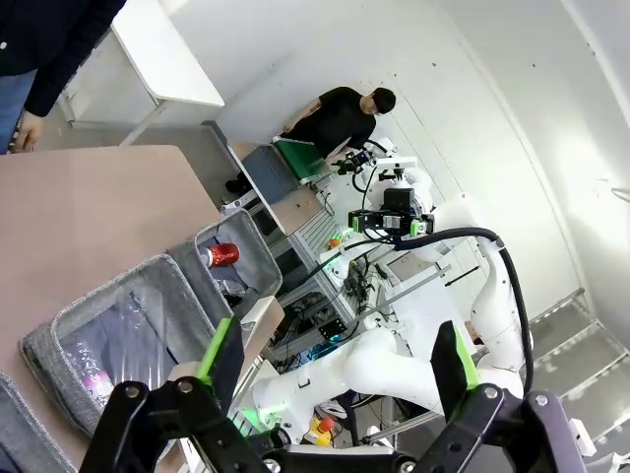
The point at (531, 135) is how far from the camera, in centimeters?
274.9cm

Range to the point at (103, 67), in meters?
1.687m

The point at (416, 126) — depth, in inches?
118.1in

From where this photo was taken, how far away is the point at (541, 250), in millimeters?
3085mm

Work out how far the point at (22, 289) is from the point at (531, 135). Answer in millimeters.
3520mm

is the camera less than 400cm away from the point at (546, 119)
yep

